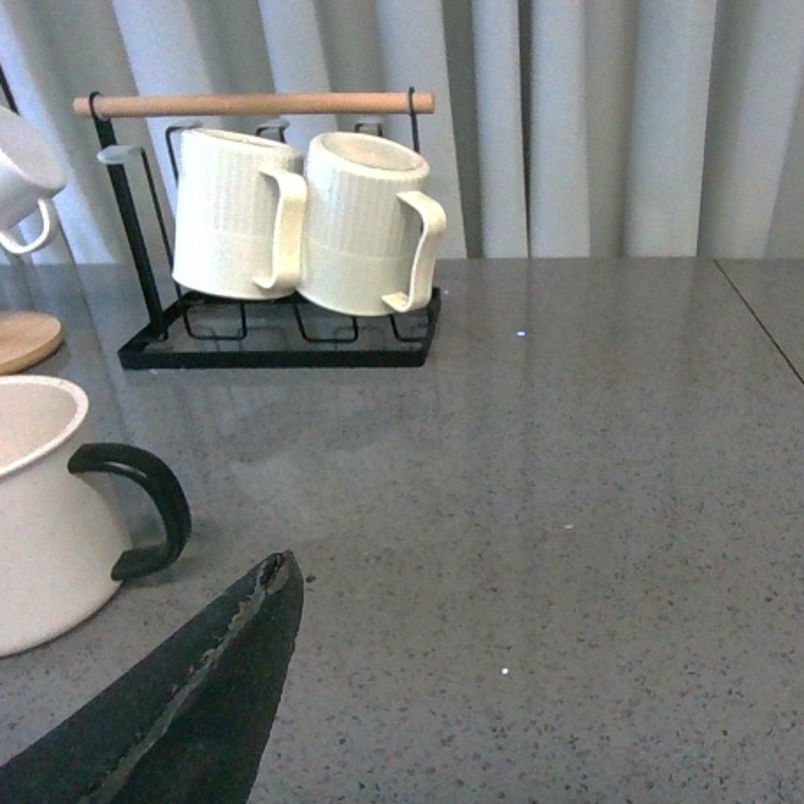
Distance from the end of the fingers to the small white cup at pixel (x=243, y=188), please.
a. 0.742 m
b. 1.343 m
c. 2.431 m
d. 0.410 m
d.
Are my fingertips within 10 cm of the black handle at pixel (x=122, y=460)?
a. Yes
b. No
b.
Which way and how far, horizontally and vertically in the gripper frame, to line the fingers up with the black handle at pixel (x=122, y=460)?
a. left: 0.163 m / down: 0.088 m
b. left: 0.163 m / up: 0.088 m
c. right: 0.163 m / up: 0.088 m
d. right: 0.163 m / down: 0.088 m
a.
